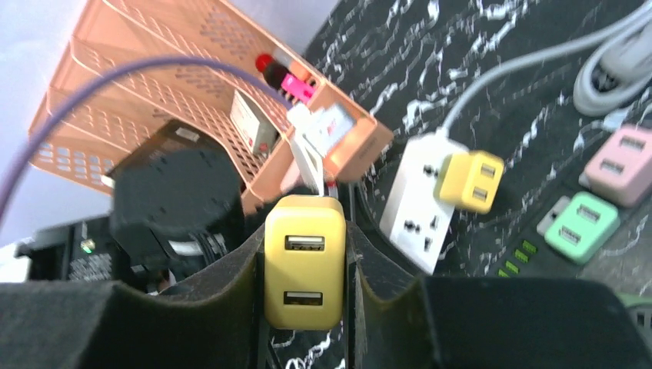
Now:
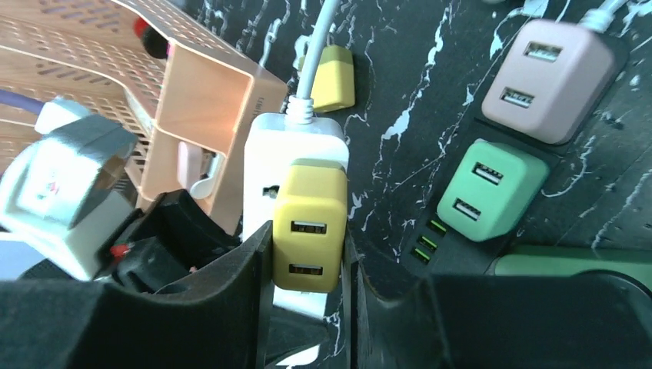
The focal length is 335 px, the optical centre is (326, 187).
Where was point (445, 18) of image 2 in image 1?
[541, 116]
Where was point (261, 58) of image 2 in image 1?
[371, 109]
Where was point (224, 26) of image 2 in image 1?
[341, 78]
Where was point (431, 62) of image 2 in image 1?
[525, 142]
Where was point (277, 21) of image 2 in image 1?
[394, 85]
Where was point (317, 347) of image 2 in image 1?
hidden
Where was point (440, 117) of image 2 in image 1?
[526, 181]
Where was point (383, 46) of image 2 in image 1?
[486, 125]
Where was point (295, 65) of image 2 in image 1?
[404, 120]
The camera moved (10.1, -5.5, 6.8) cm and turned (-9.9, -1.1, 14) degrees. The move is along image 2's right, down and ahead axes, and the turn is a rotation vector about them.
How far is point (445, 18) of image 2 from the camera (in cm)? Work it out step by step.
Same point in image 1: (541, 116)
Lens distortion: small
Without the rotation = (541, 116) rotated by (9.9, 1.1, -14) degrees = (532, -5)
Disparity in x = 532 - 445 = 87 px
Pixels from centre = 532 - 326 = 206 px
Depth = (focal length * move right - pixels from centre * move ahead) / disparity = (335 * 10.1 - 206 * 6.8) / 87 = (3383.5 - 1400.8) / 87 = 1982.7 / 87 = 22.8 cm
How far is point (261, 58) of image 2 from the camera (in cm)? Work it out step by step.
Same point in image 1: (371, 109)
Lens distortion: small
Without the rotation = (371, 109) rotated by (9.9, 1.1, -14) degrees = (352, 35)
Disparity in x = 352 - 261 = 91 px
Pixels from centre = 352 - 326 = 26 px
Depth = (focal length * move right - pixels from centre * move ahead) / disparity = (335 * 10.1 - 26 * 6.8) / 91 = (3383.5 - 176.8) / 91 = 3206.7 / 91 = 35.2 cm
